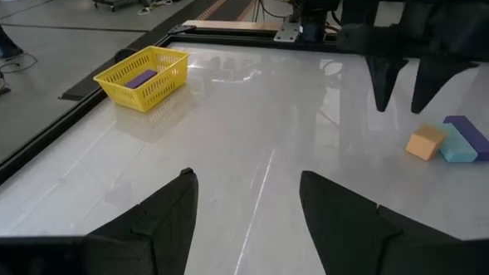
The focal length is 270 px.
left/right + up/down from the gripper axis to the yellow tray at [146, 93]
The in-plane displacement from the gripper axis to the yellow tray at [146, 93] amounts to 0.149 m to the left and 0.037 m down.
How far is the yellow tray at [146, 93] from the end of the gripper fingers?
From the fingertips, the distance to the yellow tray comes to 0.397 m.
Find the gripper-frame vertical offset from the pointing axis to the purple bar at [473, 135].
The gripper's vertical error to the purple bar at [473, 135], expressed in its own frame, is 0.065 m down.
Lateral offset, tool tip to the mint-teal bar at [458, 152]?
The lateral move that lines the hand up with the mint-teal bar at [458, 152] is 0.279 m to the right.
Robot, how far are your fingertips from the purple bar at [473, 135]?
Distance from the fingertips to the purple bar at [473, 135]: 0.395 m.
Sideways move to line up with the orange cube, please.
The left/right gap between the gripper fingers and the orange cube measures 0.242 m to the right.
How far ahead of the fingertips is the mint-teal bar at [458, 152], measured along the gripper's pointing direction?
For the fingertips to be even with the mint-teal bar at [458, 152], the arm must advance 0.208 m.
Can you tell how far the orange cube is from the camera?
The depth at the orange cube is 0.334 m.
